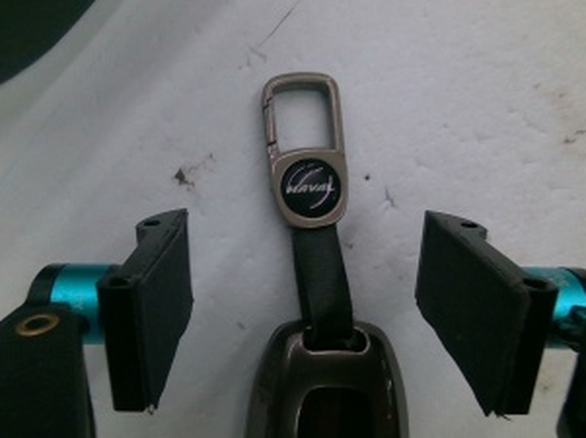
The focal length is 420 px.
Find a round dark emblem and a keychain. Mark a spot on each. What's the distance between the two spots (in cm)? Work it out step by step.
Round dark emblem: at (312, 189), depth ≈ 11.2 cm
Keychain: at (329, 392), depth ≈ 10.2 cm
Difference across the image ≈ 5.0 cm
Depth difference = 11.2 − 10.2 = 1.0 cm
Distance = √(difference across the image² + depth difference²) = √(5.0² + 1.0²) = 5.1 cm
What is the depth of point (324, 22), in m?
0.124
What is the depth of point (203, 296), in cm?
11.9
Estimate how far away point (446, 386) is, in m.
0.122
